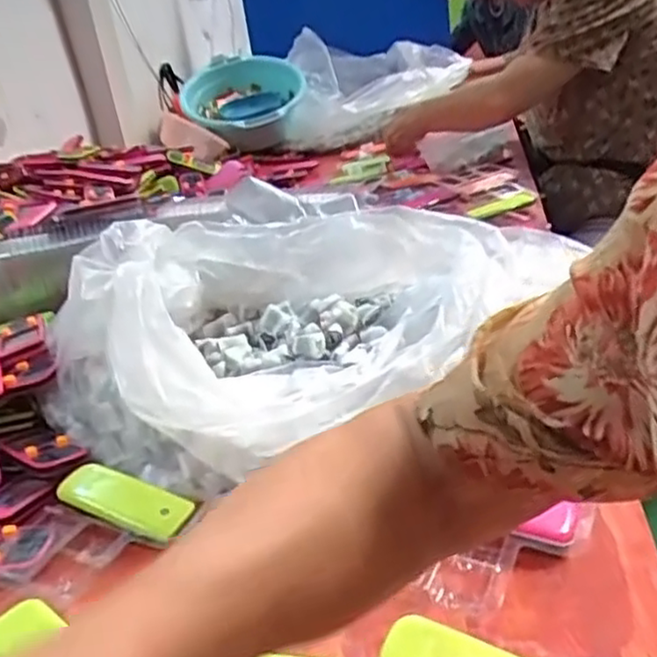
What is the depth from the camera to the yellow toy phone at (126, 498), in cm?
53.8
